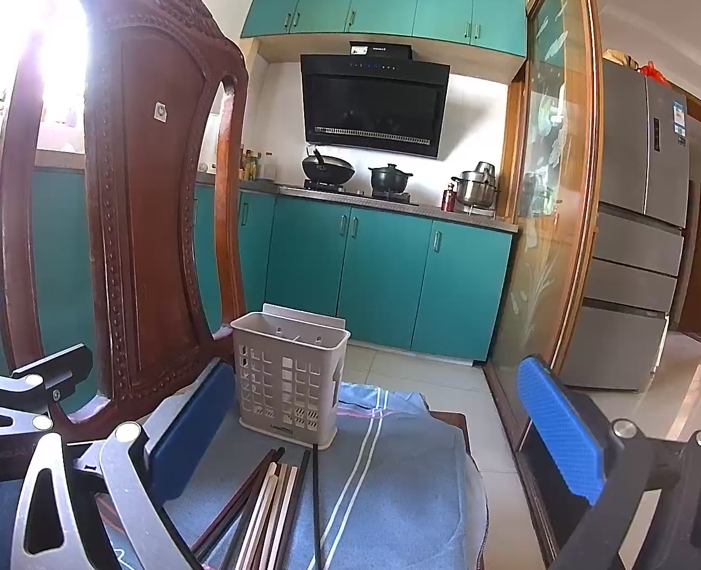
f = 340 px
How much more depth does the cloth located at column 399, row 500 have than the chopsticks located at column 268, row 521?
About 49 millimeters.
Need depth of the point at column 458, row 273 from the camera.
About 1634 millimeters.
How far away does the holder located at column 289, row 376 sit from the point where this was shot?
About 396 millimeters.
